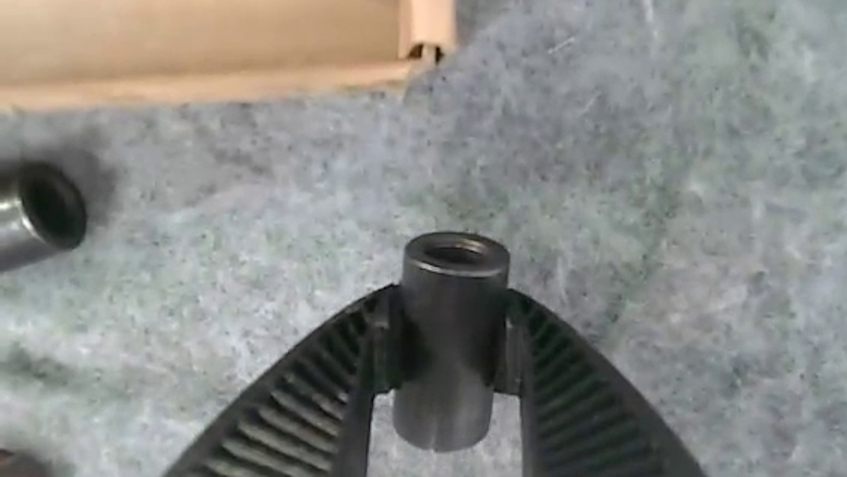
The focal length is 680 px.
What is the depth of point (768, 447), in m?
0.145
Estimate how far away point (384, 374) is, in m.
0.113
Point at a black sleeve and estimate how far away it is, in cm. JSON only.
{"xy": [451, 327], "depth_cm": 11.3}
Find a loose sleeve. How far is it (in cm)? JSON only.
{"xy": [38, 218], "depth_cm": 12.9}
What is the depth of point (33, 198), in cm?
13.0
